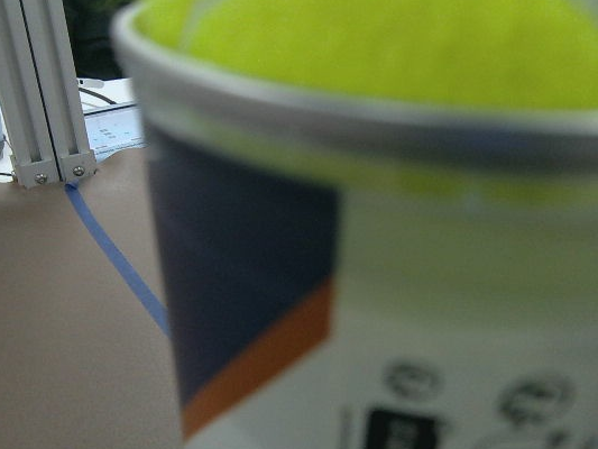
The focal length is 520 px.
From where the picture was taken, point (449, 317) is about 116 millimetres away.
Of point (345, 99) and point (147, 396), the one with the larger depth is point (147, 396).
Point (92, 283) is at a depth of 364 millimetres.
